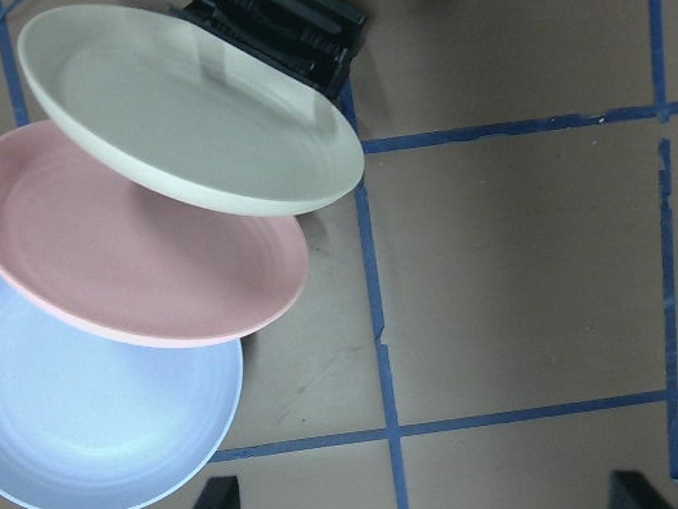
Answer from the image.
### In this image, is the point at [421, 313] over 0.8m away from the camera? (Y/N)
N.

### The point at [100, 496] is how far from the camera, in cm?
Looks like 43.8cm.

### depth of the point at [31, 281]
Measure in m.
0.311m from the camera.

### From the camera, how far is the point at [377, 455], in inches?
I'd estimate 20.0in.

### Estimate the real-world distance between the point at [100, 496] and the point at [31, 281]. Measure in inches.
roughly 8.1in

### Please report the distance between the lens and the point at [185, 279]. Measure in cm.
Its depth is about 36.7cm.

